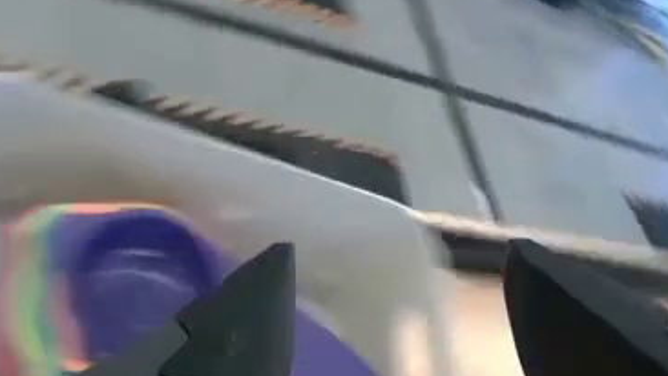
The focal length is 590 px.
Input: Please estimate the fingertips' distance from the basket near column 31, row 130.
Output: 190 mm.
